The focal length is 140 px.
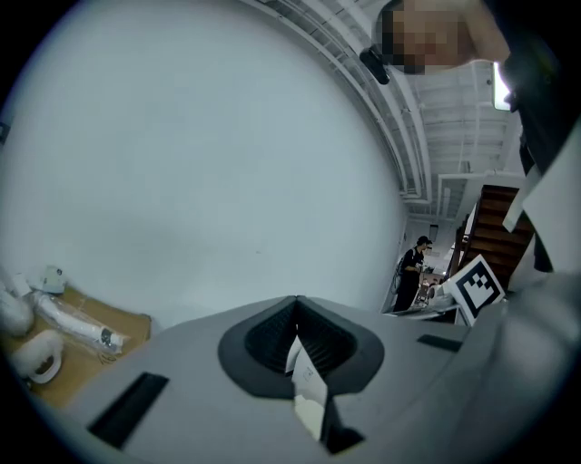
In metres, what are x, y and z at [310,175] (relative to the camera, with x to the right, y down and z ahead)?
(0.106, -0.318, 0.748)

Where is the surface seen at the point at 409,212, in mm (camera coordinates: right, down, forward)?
(2781, -432, 2655)

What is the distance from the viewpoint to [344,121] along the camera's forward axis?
2.951 ft

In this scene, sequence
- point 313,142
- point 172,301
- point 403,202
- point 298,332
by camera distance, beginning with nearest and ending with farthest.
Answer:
point 298,332, point 172,301, point 313,142, point 403,202

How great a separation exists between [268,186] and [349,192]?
27.07 inches

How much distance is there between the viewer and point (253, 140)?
0.54 m

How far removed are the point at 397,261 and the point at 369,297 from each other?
1.33 m

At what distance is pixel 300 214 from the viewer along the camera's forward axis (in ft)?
2.40

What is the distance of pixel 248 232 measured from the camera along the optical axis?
576mm

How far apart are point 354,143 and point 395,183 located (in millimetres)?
1343

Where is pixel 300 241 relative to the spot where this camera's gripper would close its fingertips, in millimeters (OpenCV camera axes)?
(39, 7, 643)

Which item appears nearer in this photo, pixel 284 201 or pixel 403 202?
pixel 284 201

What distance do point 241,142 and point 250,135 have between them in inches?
2.31

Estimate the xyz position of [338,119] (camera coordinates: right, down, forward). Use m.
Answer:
(0.350, -0.857, 0.850)

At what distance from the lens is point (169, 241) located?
0.40 metres

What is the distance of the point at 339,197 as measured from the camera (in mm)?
925

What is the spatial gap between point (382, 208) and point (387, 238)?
0.49 m

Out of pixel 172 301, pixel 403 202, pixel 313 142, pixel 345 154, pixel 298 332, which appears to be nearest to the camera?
pixel 298 332

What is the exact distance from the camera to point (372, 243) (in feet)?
4.47

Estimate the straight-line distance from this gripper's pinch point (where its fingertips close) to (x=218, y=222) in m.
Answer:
0.50

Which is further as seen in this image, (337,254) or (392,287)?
(392,287)

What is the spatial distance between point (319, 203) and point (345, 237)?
0.39 metres

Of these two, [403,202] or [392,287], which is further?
[392,287]

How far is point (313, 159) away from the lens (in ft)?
2.46

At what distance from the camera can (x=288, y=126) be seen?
622mm

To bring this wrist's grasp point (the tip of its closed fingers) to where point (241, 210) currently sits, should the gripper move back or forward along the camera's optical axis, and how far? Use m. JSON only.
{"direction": "forward", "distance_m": 0.440}

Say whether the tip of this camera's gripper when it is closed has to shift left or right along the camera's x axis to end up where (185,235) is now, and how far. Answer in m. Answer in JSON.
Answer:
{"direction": "left", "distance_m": 0.400}
